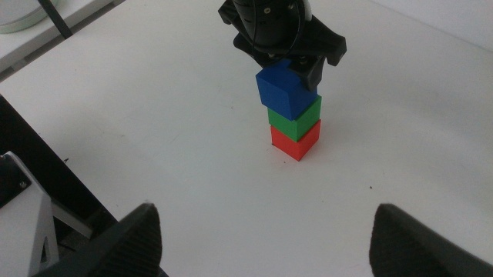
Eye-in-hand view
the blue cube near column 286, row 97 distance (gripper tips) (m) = 0.27
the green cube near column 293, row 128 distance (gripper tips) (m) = 0.33
